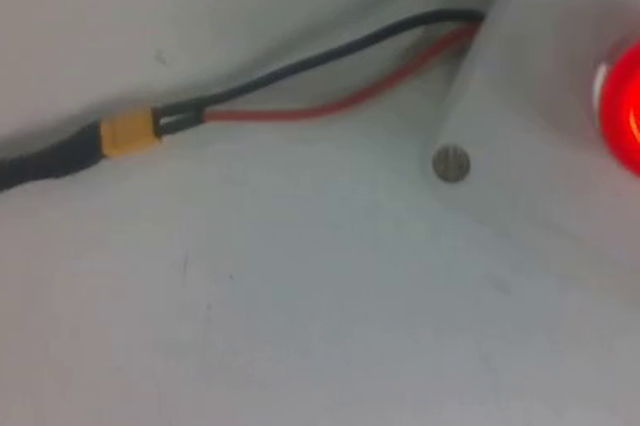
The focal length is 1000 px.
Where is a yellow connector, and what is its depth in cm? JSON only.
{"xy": [130, 133], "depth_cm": 26.4}
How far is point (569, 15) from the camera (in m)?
0.181
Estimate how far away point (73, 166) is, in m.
0.268
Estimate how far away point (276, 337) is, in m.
0.275
